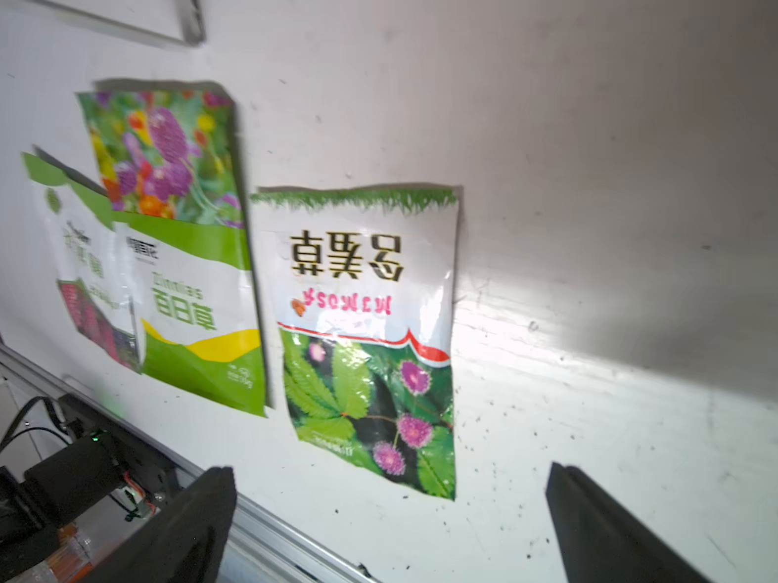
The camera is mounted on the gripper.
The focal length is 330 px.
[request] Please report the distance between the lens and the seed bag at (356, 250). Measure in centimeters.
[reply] Roughly 15.0 centimeters.
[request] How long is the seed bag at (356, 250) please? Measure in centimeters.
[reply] Roughly 14.5 centimeters.
